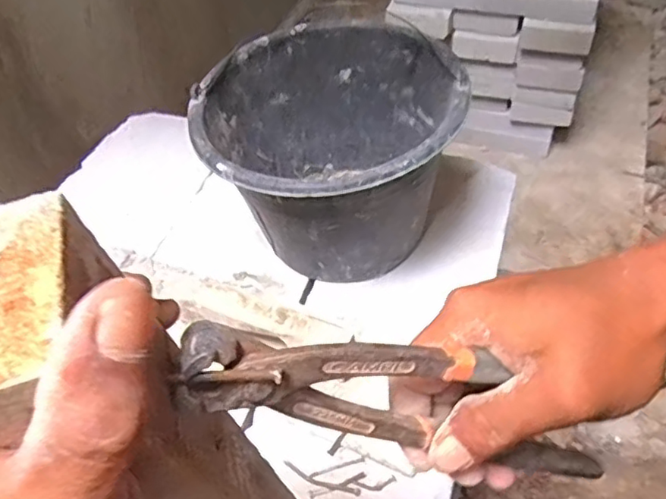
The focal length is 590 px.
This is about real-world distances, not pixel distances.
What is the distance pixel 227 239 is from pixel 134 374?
592 mm

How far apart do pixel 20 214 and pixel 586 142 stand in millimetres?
2171

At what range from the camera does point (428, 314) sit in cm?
65.0

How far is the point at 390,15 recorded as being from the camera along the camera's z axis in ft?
5.401

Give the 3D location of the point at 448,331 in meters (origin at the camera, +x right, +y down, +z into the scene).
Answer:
(0.047, 0.033, 0.243)

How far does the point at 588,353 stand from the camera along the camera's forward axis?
21.9cm

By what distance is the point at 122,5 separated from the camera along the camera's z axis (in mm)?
1589

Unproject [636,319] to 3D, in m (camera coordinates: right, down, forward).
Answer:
(0.117, 0.027, 0.229)

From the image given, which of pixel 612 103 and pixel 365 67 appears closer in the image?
pixel 365 67

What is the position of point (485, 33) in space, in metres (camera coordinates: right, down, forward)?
(0.431, -0.608, 1.660)

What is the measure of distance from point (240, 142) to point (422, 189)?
20.8 centimetres

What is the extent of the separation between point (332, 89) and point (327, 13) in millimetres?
1646

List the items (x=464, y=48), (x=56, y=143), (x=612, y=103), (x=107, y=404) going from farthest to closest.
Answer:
1. (x=612, y=103)
2. (x=464, y=48)
3. (x=56, y=143)
4. (x=107, y=404)

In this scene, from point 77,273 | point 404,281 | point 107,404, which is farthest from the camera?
point 404,281

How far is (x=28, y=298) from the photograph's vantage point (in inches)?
5.42

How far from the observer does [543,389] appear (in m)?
0.219

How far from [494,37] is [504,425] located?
5.320ft

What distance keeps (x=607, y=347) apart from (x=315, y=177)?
0.574m

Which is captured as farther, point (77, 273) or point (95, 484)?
point (77, 273)

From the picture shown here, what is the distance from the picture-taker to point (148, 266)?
2.230 ft

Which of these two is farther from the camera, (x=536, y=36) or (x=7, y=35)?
(x=536, y=36)

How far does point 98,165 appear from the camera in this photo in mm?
822

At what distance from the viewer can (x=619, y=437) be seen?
1.393m
